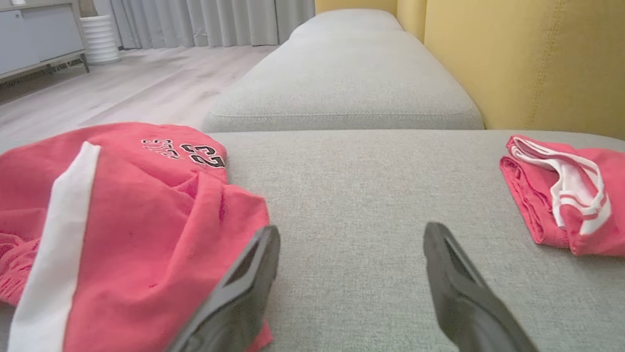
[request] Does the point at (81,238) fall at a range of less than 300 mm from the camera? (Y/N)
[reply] Y.
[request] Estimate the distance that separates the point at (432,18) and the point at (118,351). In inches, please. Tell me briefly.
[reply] The distance from the point at (432,18) to the point at (118,351) is 60.3 in.
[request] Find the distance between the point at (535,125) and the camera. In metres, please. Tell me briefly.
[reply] The z-distance from the camera to the point at (535,125) is 0.590 m.
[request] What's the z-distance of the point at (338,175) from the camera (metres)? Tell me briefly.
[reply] The point at (338,175) appears at a camera distance of 0.344 m.
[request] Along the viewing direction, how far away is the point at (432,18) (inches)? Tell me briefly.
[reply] The point at (432,18) lies at roughly 55.1 in from the camera.
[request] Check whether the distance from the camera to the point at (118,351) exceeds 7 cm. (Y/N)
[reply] Y.
